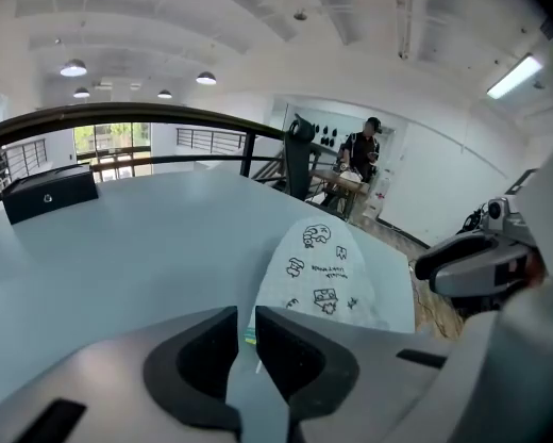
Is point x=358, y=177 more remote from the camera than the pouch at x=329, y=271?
yes
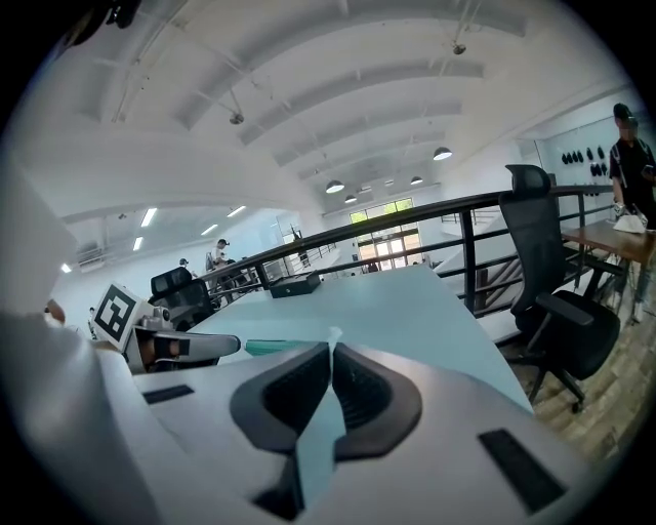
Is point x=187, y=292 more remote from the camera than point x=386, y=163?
no
